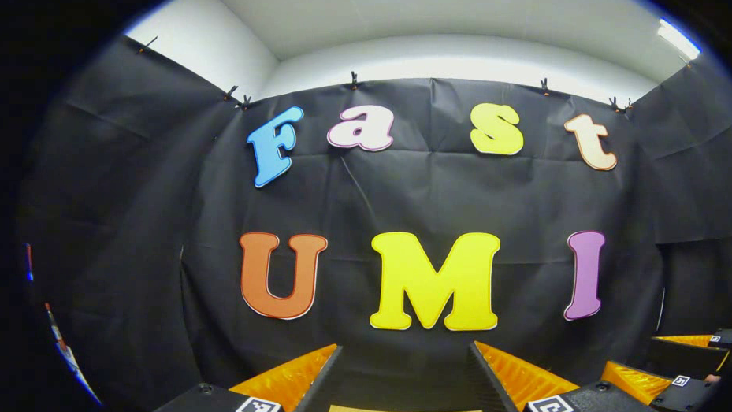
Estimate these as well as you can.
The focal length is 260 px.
[request] depth of the spot at (x=250, y=218)
[reply] Approx. 0.739 m
[request] depth of the spot at (x=269, y=333)
[reply] Approx. 0.607 m
[request] depth of the spot at (x=552, y=121)
[reply] Approx. 0.662 m
[request] depth of the spot at (x=330, y=156)
[reply] Approx. 0.755 m
